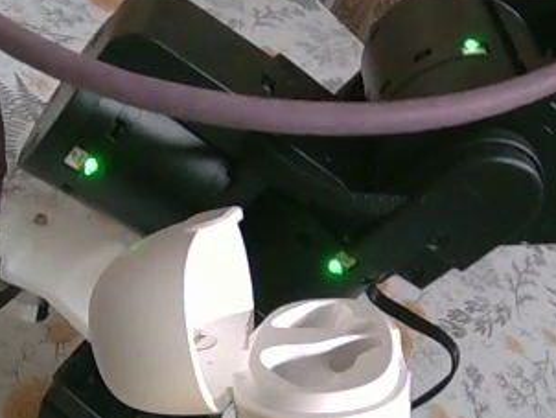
Relative to the charging case at <323, 391>, pixel <499, 153> is further back by 0.12 m.
Relative to pixel <78, 186>, pixel <52, 415> is further back by 0.06 m.
Relative to pixel <102, 76>, pixel <457, 81> is further back by 0.03 m.
